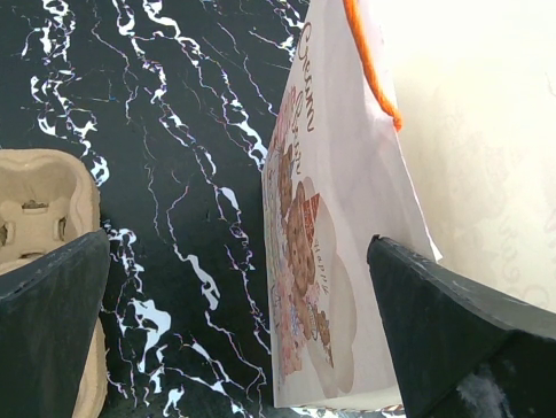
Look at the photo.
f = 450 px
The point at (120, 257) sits 38 cm from the camera.
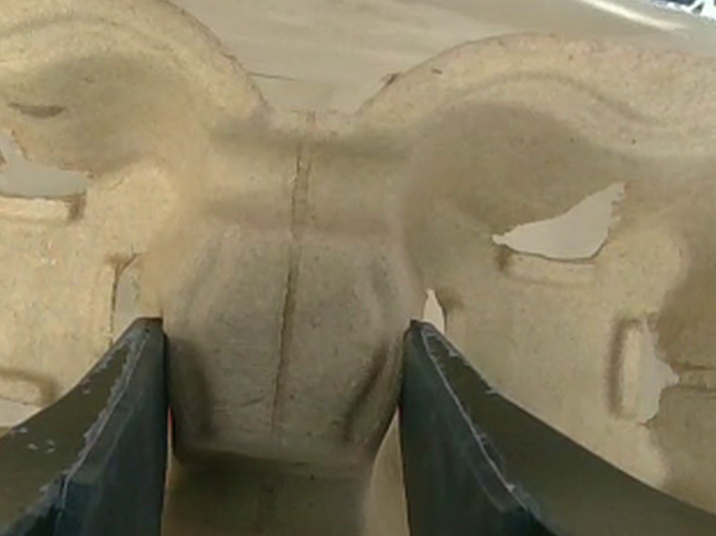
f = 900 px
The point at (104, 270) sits 17 cm from the camera.
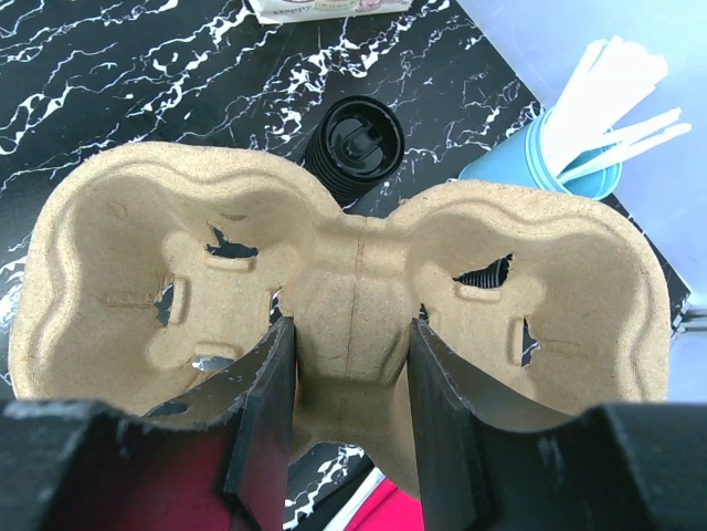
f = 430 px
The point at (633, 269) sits 15 cm from the camera.
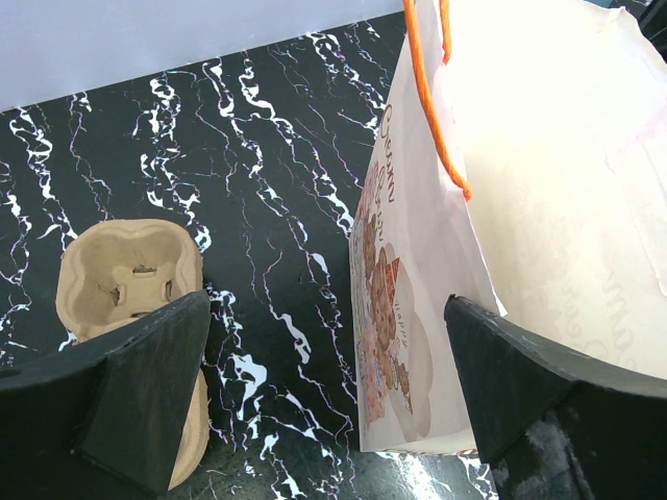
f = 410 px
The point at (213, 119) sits 50 cm from the camera.
